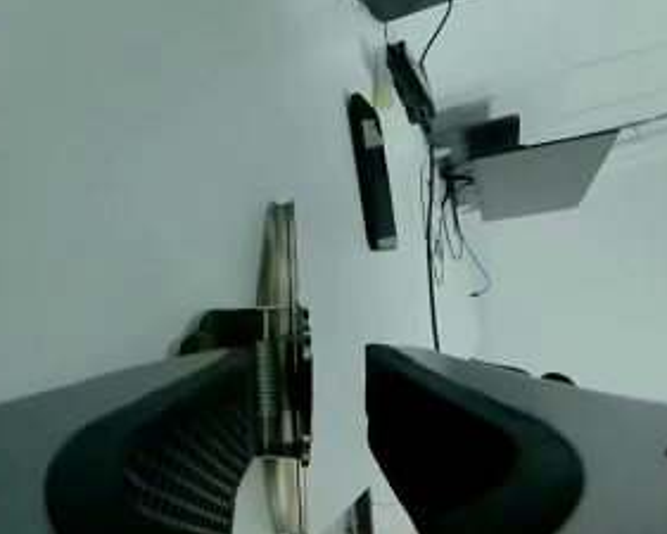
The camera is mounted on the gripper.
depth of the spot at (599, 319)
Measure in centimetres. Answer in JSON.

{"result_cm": 146.9}

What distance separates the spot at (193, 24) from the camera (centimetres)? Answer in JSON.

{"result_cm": 14.0}

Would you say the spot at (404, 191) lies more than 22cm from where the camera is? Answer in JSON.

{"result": true}

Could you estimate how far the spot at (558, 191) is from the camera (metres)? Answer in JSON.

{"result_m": 1.023}

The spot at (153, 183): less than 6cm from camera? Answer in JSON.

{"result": false}

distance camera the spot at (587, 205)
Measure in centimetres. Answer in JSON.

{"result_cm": 146.4}

